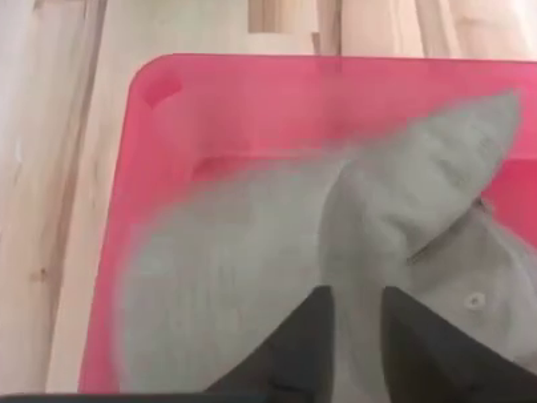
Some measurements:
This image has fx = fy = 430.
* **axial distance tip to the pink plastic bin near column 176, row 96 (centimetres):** 10.6
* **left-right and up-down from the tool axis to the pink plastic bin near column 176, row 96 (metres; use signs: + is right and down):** -0.075, -0.044
